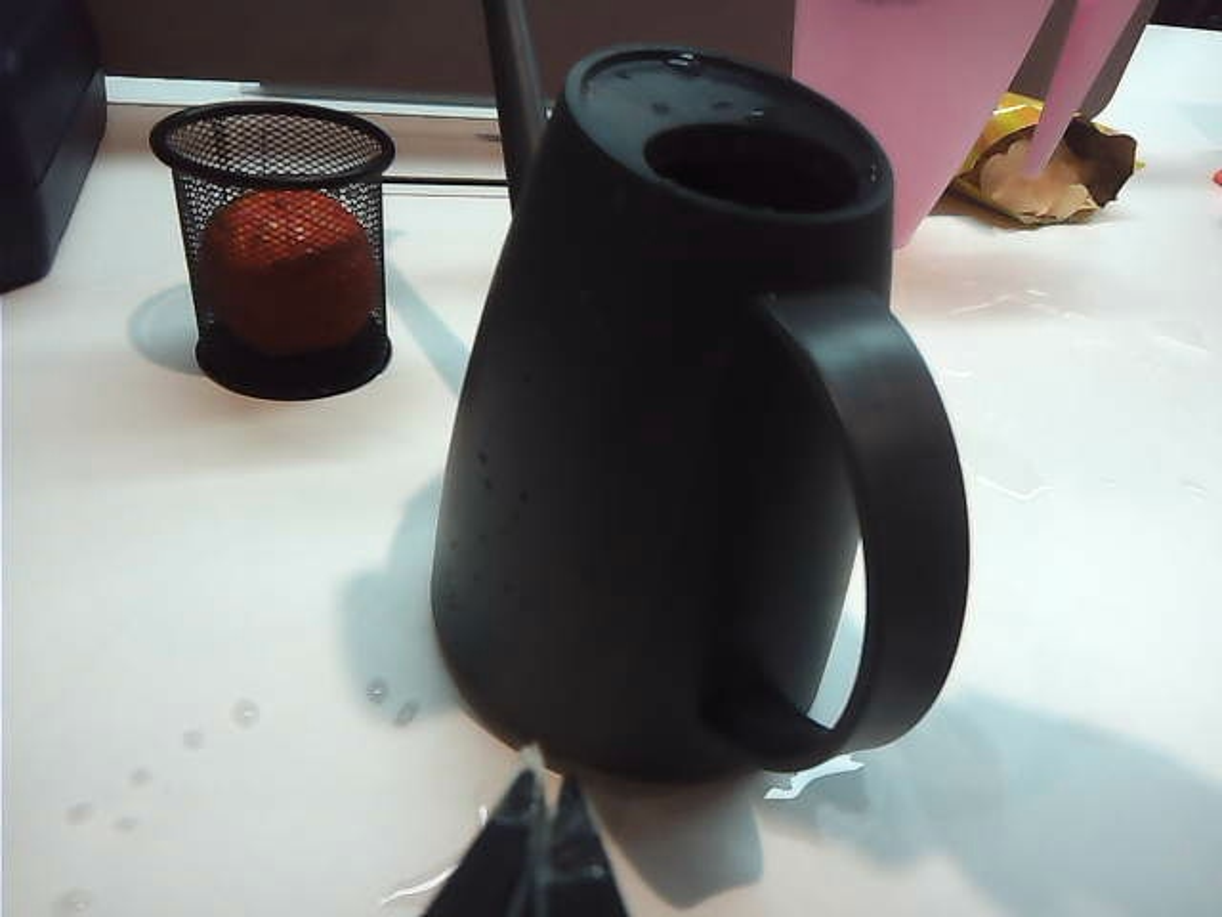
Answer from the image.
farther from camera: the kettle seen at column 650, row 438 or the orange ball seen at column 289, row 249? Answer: I'd go with the orange ball.
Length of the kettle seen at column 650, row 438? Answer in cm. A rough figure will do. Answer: Looks like 20 cm.
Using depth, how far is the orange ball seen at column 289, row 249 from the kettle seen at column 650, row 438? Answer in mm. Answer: Close to 212 mm.
